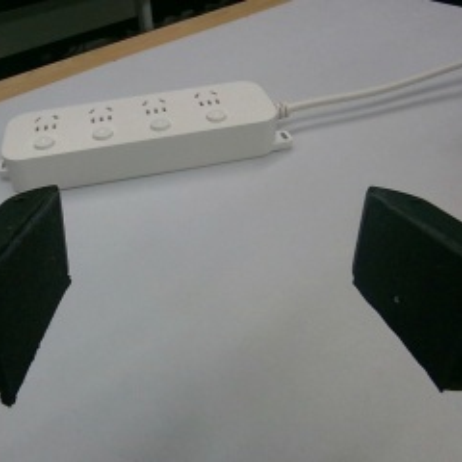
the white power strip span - 0.198 meters.
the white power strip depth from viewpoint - 0.291 meters.
